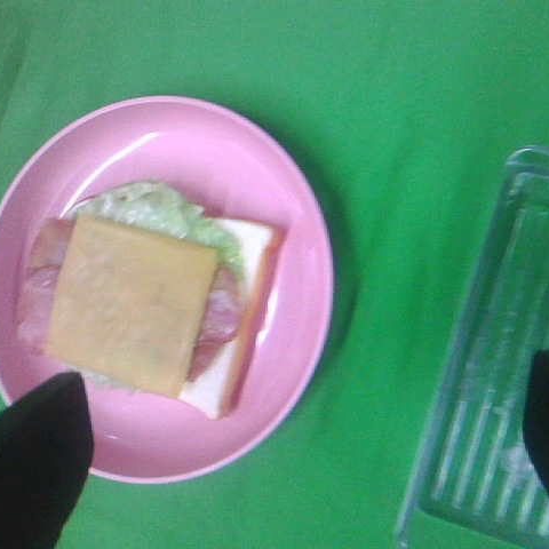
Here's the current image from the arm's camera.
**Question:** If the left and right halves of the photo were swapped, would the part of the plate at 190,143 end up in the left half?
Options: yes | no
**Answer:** no

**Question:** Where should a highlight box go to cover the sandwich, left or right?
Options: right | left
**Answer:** left

